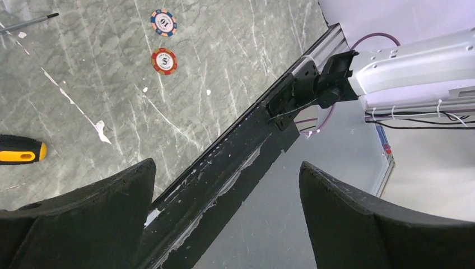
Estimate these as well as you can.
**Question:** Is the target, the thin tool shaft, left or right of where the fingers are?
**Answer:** left

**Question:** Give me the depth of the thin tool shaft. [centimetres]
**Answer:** 27

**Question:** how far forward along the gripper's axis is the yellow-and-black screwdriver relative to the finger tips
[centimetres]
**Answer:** 6

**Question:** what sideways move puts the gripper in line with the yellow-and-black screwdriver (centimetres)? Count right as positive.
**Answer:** -21

